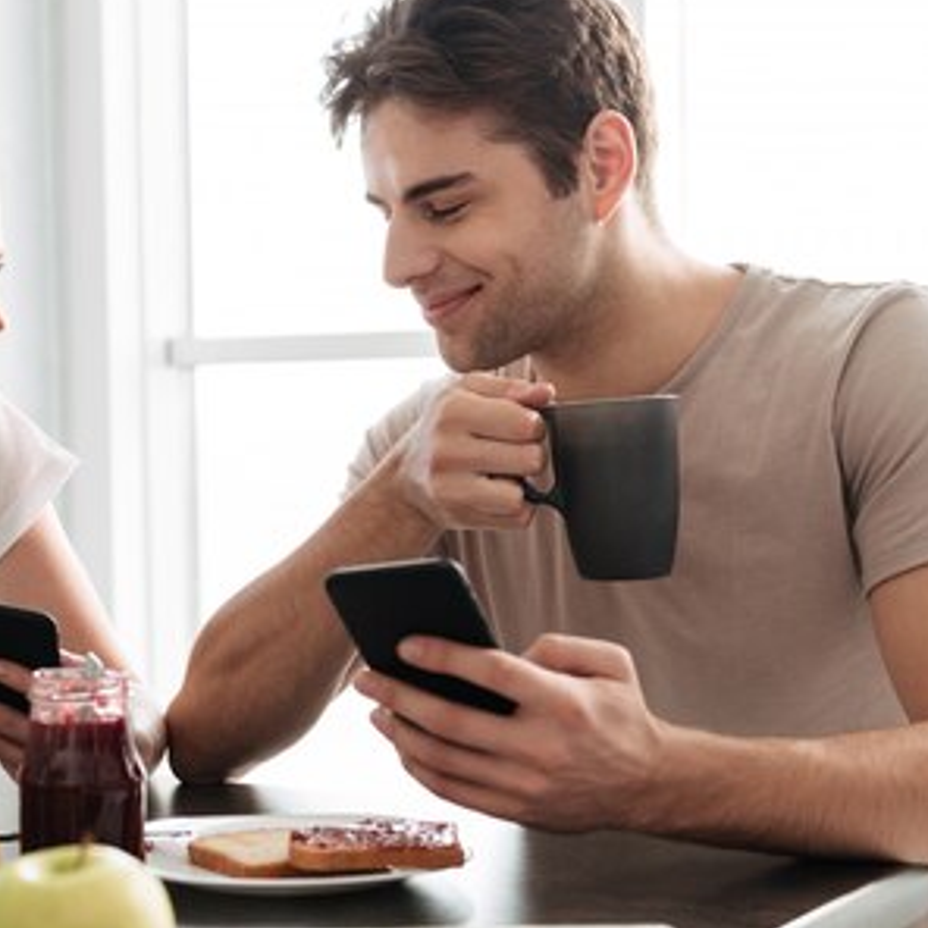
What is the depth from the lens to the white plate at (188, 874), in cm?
138.9
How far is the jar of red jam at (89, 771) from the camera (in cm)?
129.0
